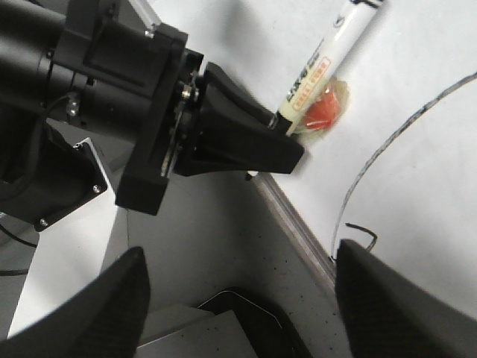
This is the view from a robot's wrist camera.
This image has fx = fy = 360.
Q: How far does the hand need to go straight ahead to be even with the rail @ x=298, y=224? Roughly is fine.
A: 0.12 m
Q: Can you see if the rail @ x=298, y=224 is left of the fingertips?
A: no
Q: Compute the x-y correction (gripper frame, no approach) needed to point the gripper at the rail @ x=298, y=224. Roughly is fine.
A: right by 0.04 m; down by 0.05 m
